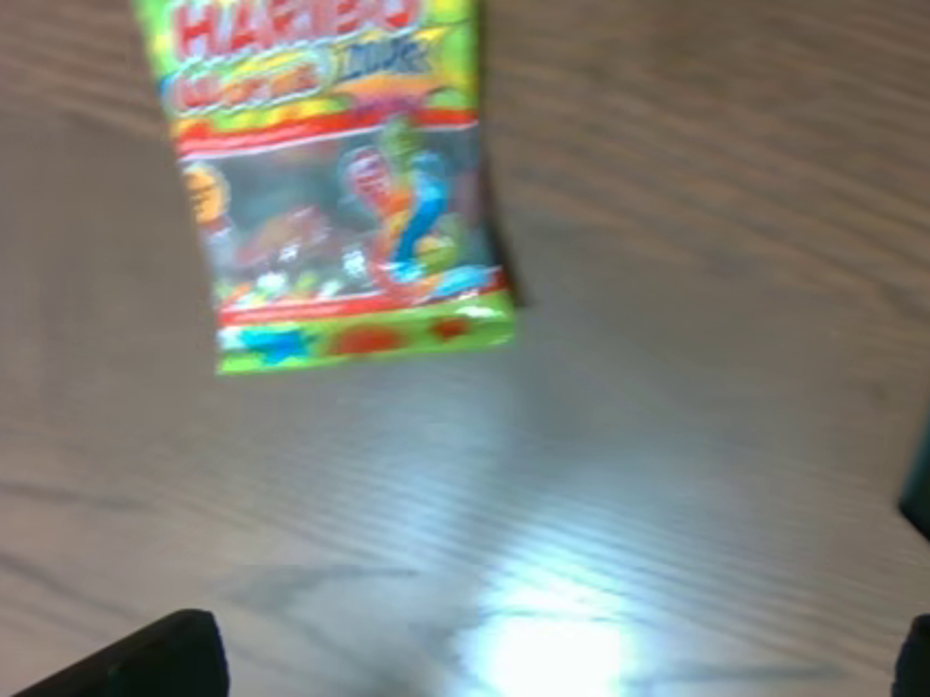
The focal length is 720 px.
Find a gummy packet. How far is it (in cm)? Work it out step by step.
Position in the image: (316, 89)
Edges: (187, 189), (480, 152)
Size in pixels = sqrt((480 - 187)**2 + (189 - 152)**2) = 295 px
True size ~ 12.8 cm
Depth = focal length * true size / size in pixels = 720 * 12.8 / 295 = 31.2 cm
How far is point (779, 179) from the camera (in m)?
0.31
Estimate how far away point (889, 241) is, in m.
0.31
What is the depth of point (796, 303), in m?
0.32
